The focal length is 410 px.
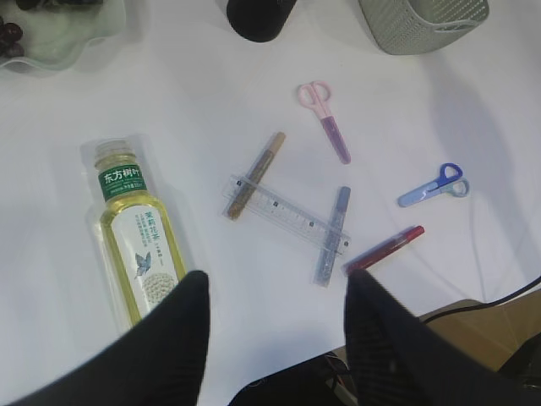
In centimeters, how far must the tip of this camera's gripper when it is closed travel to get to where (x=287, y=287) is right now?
36.6

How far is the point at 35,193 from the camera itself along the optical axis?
420 millimetres

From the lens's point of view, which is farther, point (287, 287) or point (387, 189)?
point (387, 189)

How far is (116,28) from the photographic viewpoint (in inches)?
18.77

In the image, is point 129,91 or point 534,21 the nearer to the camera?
point 129,91

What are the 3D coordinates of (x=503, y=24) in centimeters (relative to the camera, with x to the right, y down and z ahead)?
(41.2, -29.2, 74.3)

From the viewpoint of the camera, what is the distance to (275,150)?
0.512 m

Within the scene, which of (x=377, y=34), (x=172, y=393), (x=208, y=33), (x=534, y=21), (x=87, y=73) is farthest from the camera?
(x=534, y=21)

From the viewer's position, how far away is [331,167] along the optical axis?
21.37 inches

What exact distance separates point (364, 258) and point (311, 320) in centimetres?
10.2

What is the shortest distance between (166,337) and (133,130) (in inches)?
16.62

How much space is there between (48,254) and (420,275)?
43.3 cm

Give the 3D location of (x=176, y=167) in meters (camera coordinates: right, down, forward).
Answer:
(-0.108, -0.024, 0.475)

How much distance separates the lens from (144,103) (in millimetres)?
485

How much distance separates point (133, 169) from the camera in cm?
41.1

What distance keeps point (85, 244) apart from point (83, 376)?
385 mm

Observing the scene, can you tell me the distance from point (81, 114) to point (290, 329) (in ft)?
1.082

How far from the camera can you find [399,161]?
582 millimetres

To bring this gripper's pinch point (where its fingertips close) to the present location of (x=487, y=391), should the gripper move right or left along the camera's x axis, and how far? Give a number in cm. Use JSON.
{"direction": "right", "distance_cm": 3.1}

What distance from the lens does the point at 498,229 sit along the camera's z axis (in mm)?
604

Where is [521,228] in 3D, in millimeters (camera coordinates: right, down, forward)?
(368, 59, 619)

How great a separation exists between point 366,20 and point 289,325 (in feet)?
1.506

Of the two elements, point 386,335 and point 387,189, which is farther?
point 387,189

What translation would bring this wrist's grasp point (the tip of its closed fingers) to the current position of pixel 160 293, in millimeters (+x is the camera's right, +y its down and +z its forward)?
(-101, 62, 252)

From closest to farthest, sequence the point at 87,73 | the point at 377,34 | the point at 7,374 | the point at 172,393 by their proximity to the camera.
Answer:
the point at 172,393 → the point at 7,374 → the point at 87,73 → the point at 377,34

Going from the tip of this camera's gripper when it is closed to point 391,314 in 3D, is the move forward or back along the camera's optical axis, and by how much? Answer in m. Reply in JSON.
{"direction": "back", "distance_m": 0.029}

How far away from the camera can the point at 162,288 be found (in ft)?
1.226
